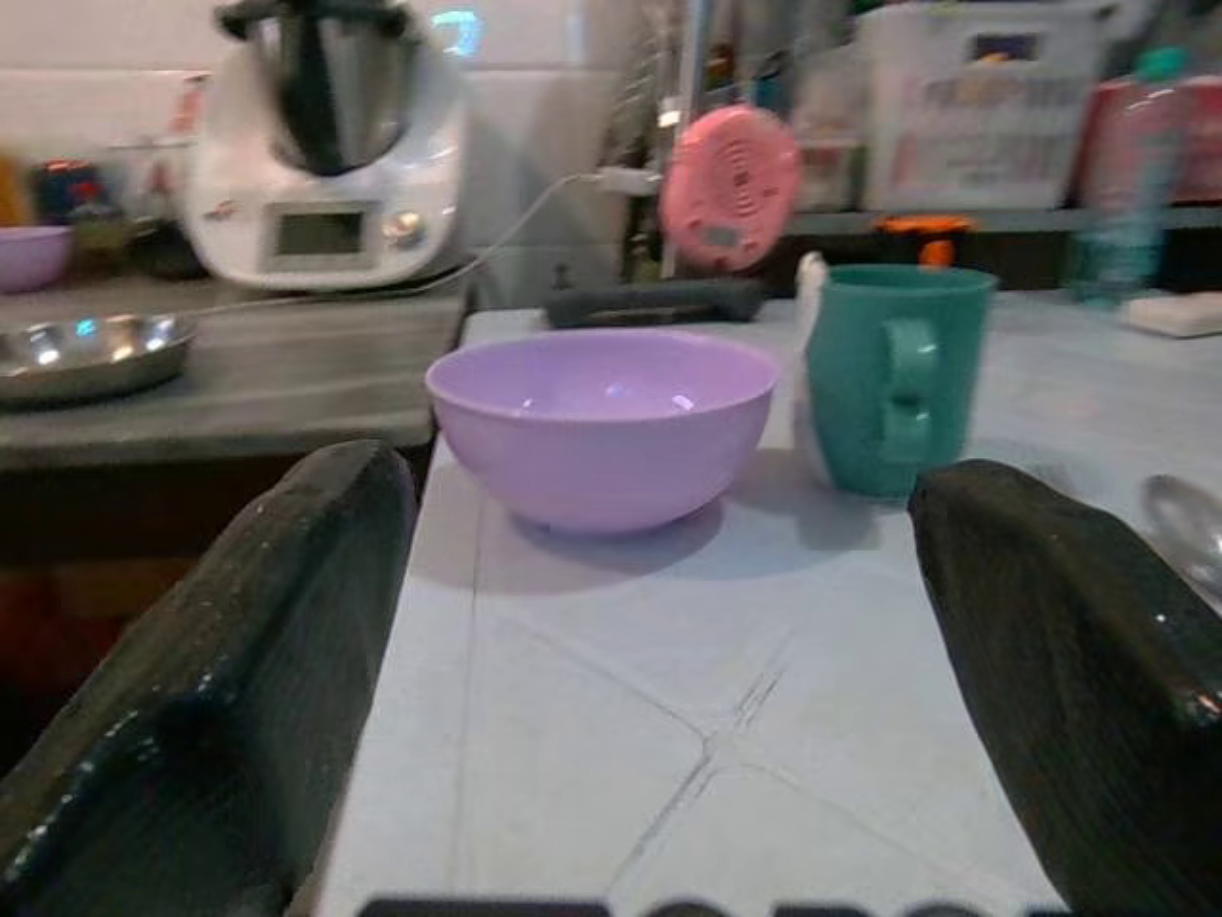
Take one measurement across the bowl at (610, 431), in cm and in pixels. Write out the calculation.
Actual size ~ 12.7 cm
Opposite edges: (442, 431), (762, 431)
Apparent size = 762 - 442 = 320 px
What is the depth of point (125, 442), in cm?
46.7
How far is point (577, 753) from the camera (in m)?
0.212
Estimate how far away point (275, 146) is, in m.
0.879
